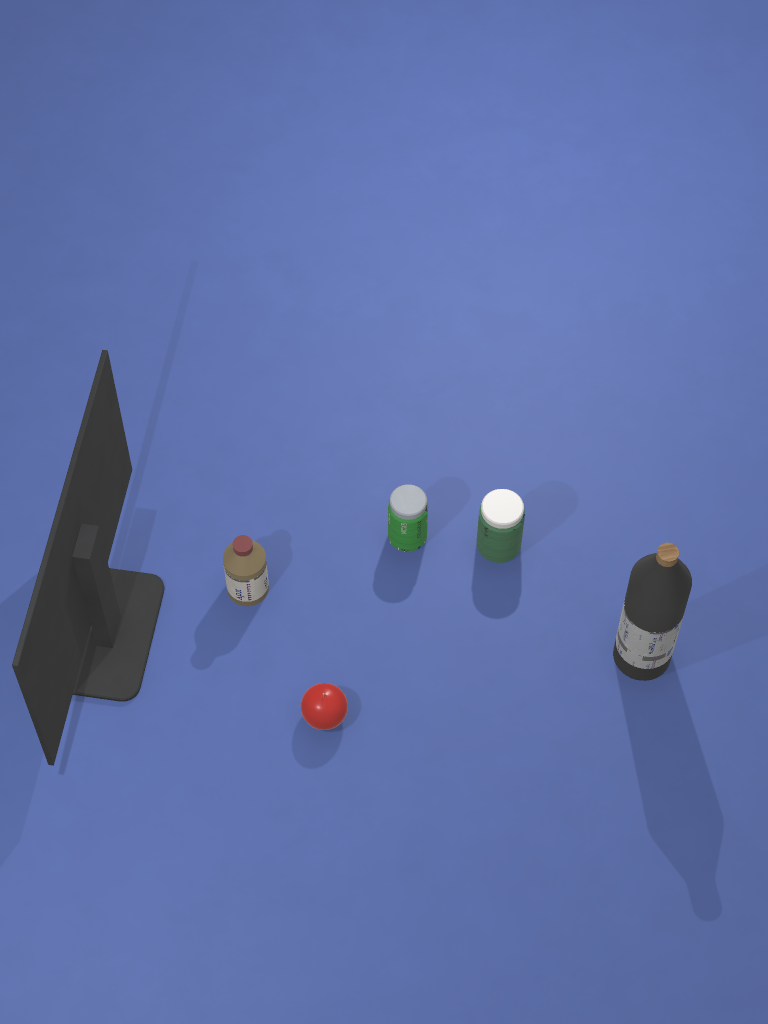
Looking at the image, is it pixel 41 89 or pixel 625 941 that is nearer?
pixel 625 941

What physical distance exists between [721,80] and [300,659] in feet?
4.66

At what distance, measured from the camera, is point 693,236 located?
3315 millimetres

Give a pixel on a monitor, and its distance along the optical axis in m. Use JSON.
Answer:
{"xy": [76, 588], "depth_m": 2.706}

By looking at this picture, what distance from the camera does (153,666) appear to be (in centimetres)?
287.4

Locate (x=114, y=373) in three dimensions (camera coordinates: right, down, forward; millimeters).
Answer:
(-450, -231, 3159)

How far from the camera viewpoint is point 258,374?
3159 mm

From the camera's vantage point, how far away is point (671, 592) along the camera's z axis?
2653 millimetres

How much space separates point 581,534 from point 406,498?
0.986ft

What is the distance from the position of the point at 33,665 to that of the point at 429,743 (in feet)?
2.04

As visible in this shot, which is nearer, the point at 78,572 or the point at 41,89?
the point at 78,572

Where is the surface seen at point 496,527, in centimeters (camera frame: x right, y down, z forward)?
(17.1, 2.4, 287.9)

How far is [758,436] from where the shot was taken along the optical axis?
10.154 feet

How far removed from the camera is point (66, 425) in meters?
3.10

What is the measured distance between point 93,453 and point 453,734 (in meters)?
0.67

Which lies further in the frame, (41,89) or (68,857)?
(41,89)

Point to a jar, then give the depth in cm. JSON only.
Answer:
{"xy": [407, 518], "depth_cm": 289.2}

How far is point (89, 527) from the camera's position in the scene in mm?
2676

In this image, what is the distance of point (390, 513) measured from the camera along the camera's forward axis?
290.8 centimetres
